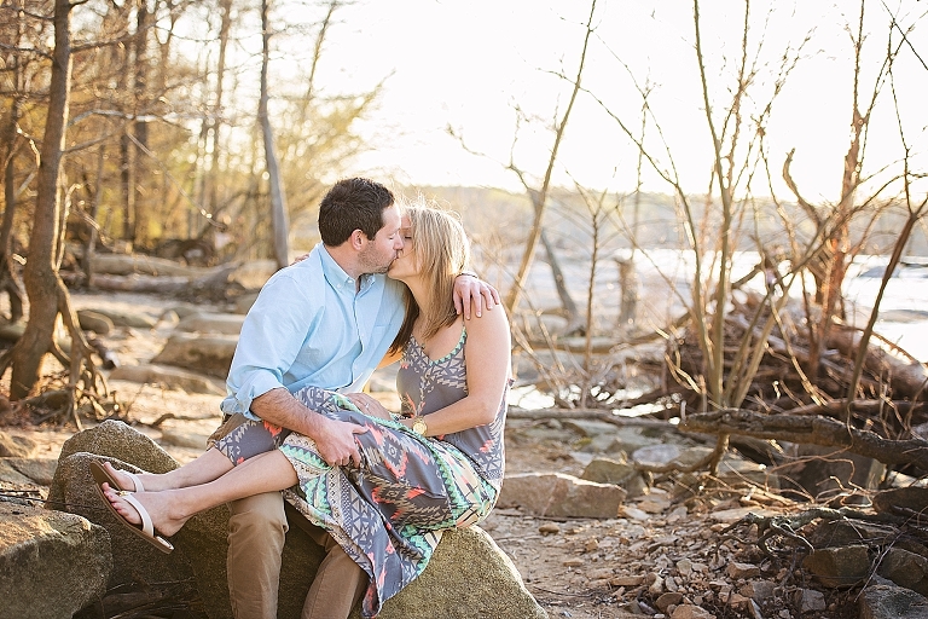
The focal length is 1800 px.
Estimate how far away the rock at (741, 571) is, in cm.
585.0
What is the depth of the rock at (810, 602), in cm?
545.0
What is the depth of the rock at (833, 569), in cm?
575.0
